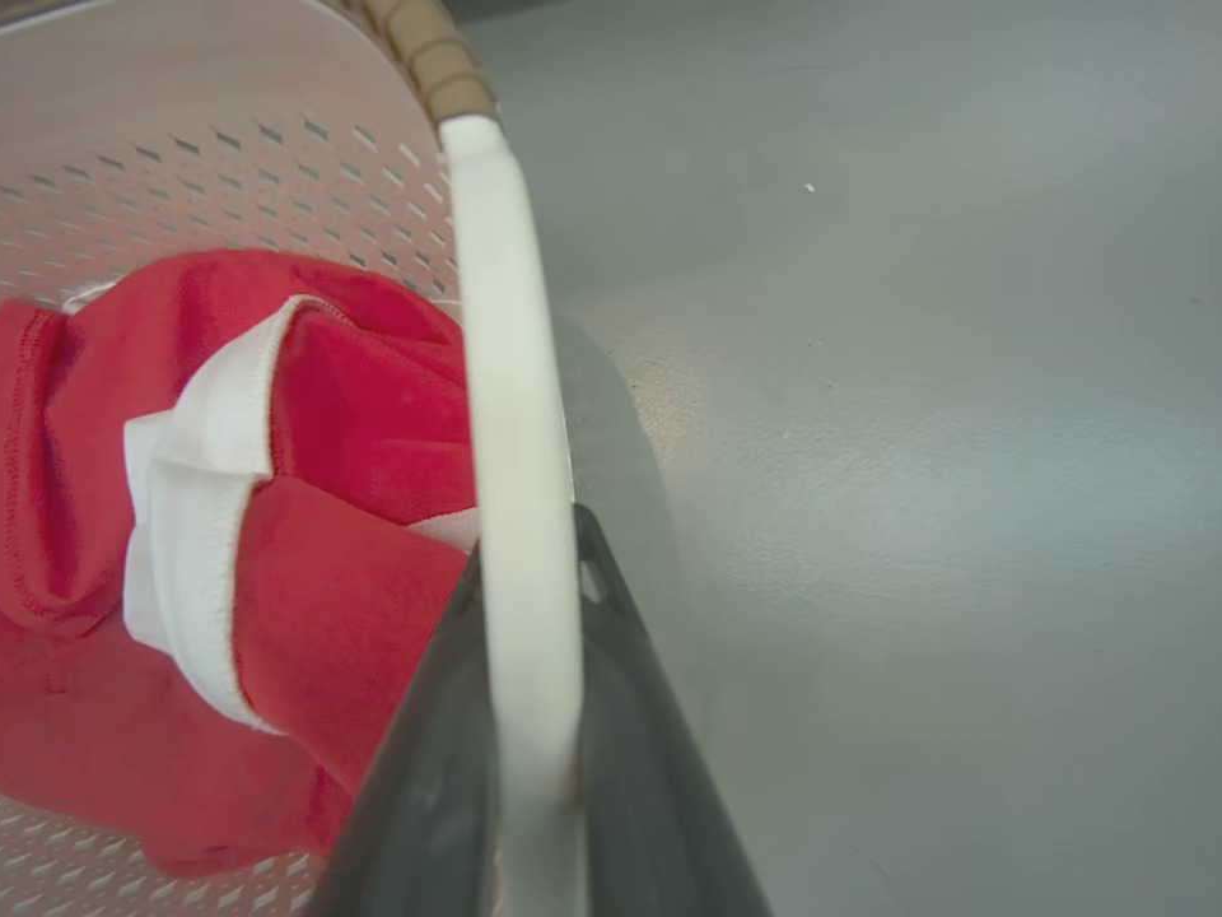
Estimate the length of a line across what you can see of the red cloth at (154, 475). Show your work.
Actual span: about 19.8 cm
Endpoints: (6, 793), (259, 252)
Span in pixels = sqrt((259 - 6)^2 + (793 - 252)^2) = 597 px
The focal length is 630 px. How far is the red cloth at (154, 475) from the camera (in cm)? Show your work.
Depth = focal length * actual span / span in pixels = 630 * 19.8 / 597 = 20.9 cm
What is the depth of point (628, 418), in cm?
23.7
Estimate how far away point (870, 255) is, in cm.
22.9
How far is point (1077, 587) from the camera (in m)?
0.20
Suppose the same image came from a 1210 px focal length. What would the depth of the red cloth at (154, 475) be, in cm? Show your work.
Depth = focal length * actual span / span in pixels = 1210 * 19.8 / 597 = 40.1 cm
